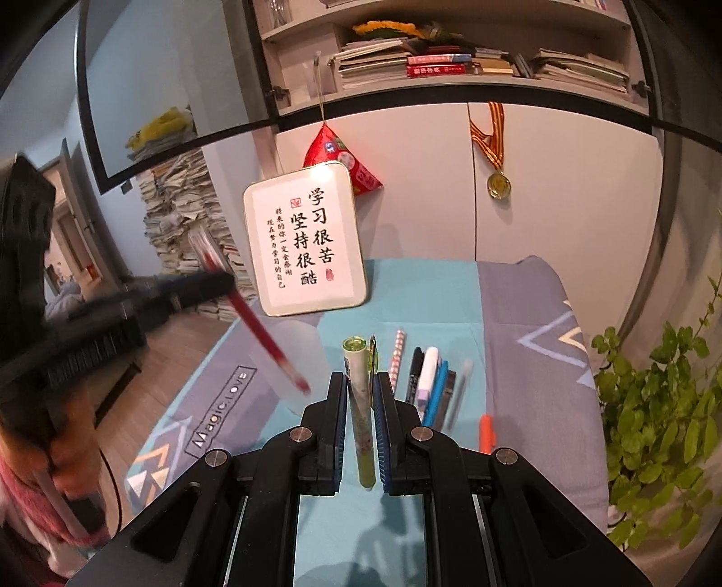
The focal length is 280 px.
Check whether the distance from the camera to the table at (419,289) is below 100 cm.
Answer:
yep
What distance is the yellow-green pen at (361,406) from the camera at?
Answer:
I'd estimate 4.8 in.
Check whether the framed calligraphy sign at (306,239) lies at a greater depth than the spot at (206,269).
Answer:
yep
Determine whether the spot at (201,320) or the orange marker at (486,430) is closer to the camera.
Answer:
The orange marker at (486,430).
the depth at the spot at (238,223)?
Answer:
About 32.8 in.
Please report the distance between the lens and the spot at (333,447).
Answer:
3.0 in from the camera.
